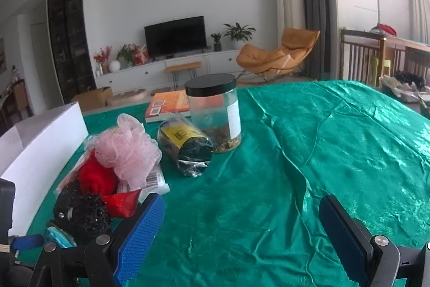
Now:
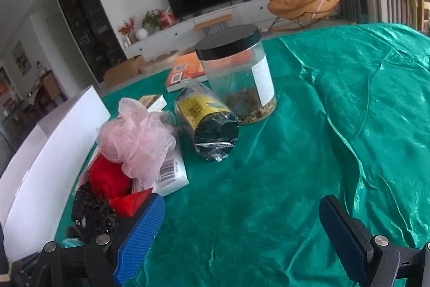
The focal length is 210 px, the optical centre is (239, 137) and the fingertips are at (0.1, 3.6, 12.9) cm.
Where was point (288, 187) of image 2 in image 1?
[250, 196]
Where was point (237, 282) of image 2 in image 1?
[213, 263]
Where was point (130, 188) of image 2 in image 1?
[115, 189]
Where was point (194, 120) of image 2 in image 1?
[179, 141]
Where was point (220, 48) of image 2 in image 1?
[206, 88]
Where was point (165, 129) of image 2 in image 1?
[154, 145]
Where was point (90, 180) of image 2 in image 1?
[80, 179]
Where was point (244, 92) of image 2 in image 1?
[215, 129]
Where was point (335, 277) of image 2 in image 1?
[292, 255]
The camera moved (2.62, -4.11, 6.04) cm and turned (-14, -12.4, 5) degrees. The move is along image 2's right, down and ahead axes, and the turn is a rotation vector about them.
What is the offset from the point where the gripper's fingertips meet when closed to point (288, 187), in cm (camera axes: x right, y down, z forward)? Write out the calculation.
Match in image 1: (250, 196)
Lens distortion: small
With the camera's turn undone = (250, 196) rotated by (14, 12.4, -5) degrees = (299, 141)
Shift in y = 141 - 187 = -46 px
Pixels from centre = 141 - 137 = 4 px
Depth = (focal length * move down - pixels from centre * move ahead) / shift = (210 * (-4.11) - 4 * 6.04) / (-46) = (-863.1 - 24.16) / (-46) = -887.26 / (-46) = 19.3 cm
Right of the camera: about 4.6 cm
Down from the camera: about 4.8 cm
From the fingertips = (right, down, depth) - fingertips = (4.6, 4.8, 19.3) - (0.1, 3.6, 12.9) = (4.5, 1.2, 6.4) cm
Between the fingers? no
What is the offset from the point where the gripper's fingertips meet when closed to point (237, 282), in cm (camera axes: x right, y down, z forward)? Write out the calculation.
Match in image 1: (213, 263)
Lens distortion: too large to triangulate
Depth: about 14.1 cm
Right of the camera: about -0.2 cm
Down from the camera: about 11.7 cm
From the fingertips = (right, down, depth) - fingertips = (-0.2, 11.7, 14.1) - (0.1, 3.6, 12.9) = (-0.3, 8.1, 1.2) cm
Between the fingers? no
